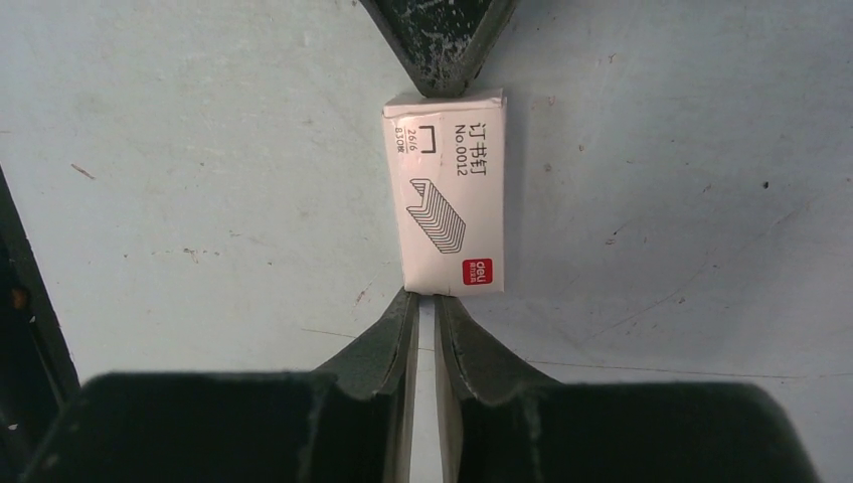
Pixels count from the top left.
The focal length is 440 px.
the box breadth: 0.029 m
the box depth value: 0.106 m
